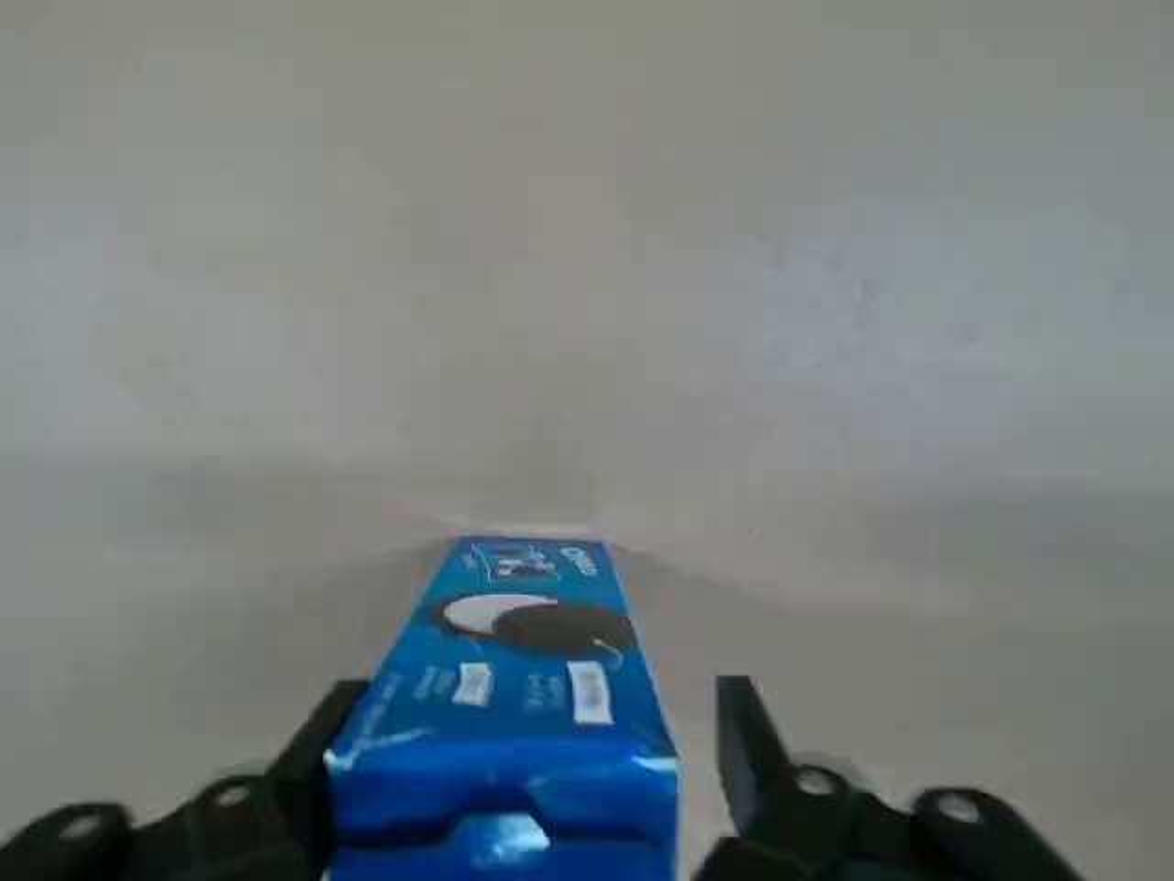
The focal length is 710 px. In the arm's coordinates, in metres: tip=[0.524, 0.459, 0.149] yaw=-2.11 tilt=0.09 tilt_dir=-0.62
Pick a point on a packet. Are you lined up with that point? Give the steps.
Packet: pixel (516, 716)
Going straight down, the gripper lands at: (550, 692)
Gap right in the picture ≈ -0.005 m
Gap up in the picture ≈ 0.002 m
Picture right, in the arm's axes = (cos(yaw), sin(yaw)) = (cos(-2.11), sin(-2.11)) = (-0.513, -0.858)
Picture up, in the arm's axes = (-sin(yaw), cos(yaw)) = (0.858, -0.513)
Move = gap right * picture right + gap up * picture up = -0.005 * (-0.513, -0.858) + 0.002 * (0.858, -0.513) = (0.004, 0.003) m
Target = tip + move = (0.524, 0.459) + (0.004, 0.003) = (0.528, 0.462) m
Distance to move = sqrt(0.004^2 + 0.003^2) = 0.005 m
Lined up (within 0.02 m)? 0.005 < 0.02, so yes
